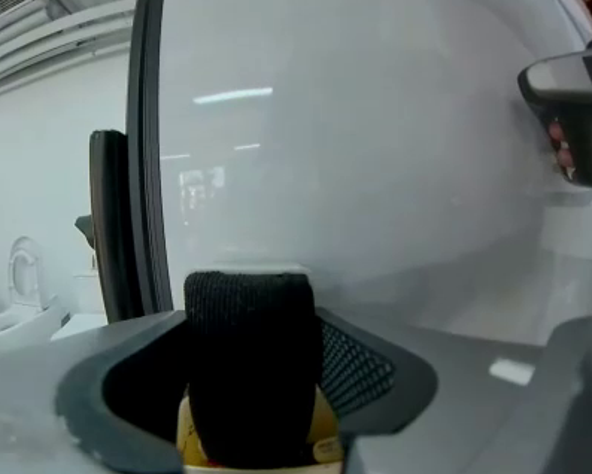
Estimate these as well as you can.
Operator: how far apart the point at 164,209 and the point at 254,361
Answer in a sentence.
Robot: It's about 9.4 centimetres.
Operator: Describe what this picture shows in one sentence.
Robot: A close-up wide-angle view shows a dark, ribbed item between dark gripper parts in front of a large glossy pale panel, with a white-walled area at the left.
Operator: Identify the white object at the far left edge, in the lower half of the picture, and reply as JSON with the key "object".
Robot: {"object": "toilet with its seat raised"}
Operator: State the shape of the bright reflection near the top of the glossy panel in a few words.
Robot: A long, thin strip
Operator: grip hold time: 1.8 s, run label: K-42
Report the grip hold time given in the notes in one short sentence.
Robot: The grip hold time is 1.8 s.
